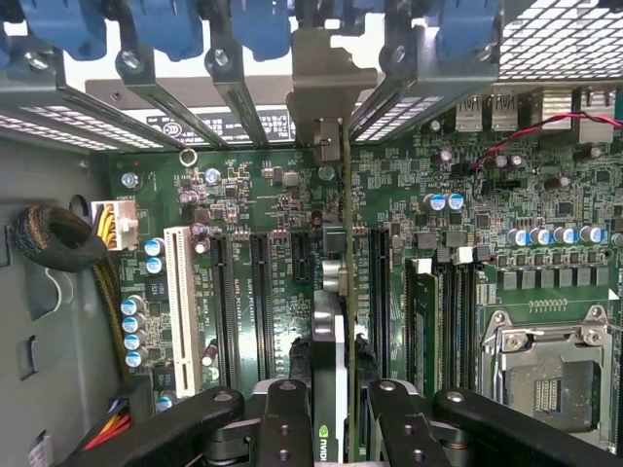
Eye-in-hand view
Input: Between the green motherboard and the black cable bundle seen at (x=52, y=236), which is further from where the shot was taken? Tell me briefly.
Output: The green motherboard, I'd say.
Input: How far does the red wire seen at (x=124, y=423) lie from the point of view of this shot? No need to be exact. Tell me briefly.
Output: About 18 centimetres.
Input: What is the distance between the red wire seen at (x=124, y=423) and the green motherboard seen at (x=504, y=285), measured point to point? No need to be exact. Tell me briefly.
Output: 20 centimetres or so.
